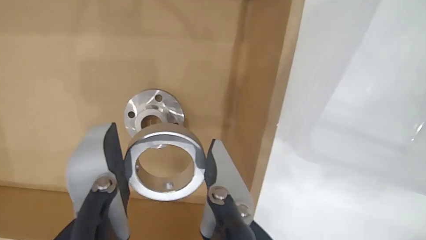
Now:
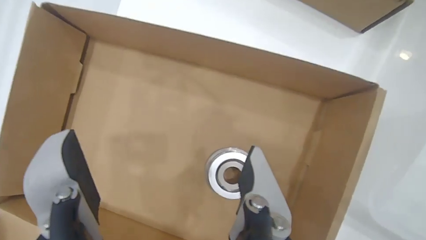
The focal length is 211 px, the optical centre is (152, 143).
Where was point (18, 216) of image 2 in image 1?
out of view
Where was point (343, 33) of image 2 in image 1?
out of view
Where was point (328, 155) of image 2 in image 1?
[253, 73]
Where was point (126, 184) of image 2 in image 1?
[51, 160]
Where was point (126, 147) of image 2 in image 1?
[32, 121]
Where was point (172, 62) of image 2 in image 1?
out of view
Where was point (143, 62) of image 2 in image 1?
[5, 7]
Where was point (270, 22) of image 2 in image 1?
out of view
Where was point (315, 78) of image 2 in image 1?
out of view
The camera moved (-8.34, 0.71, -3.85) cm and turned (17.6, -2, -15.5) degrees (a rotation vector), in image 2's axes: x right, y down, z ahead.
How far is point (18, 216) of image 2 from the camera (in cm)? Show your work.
In image 1: out of view, so can't triangulate
Depth ≈ 22.0 cm
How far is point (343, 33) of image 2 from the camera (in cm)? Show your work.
In image 1: out of view, so can't triangulate
Depth ≈ 20.9 cm
